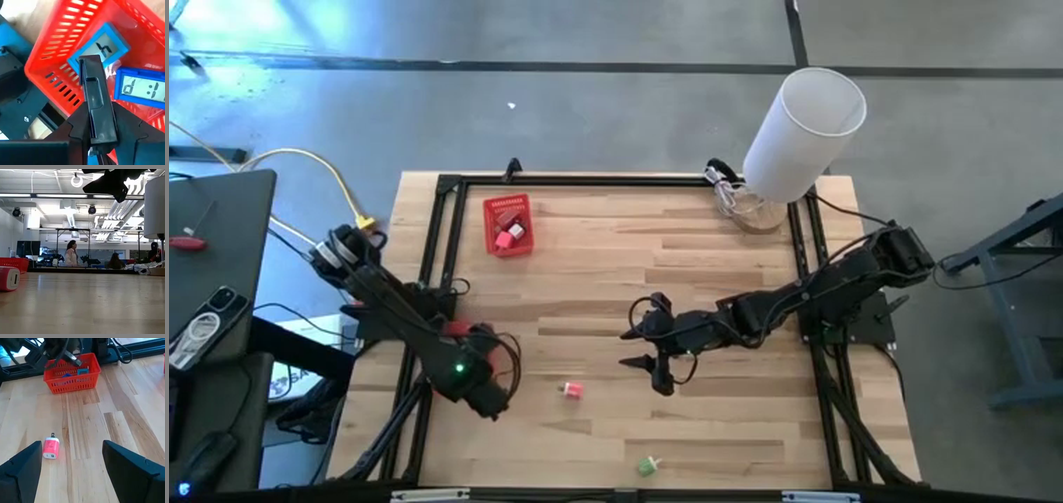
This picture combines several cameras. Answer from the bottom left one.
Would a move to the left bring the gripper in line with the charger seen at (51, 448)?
yes
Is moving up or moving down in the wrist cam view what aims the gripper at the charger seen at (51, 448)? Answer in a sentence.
Shift down.
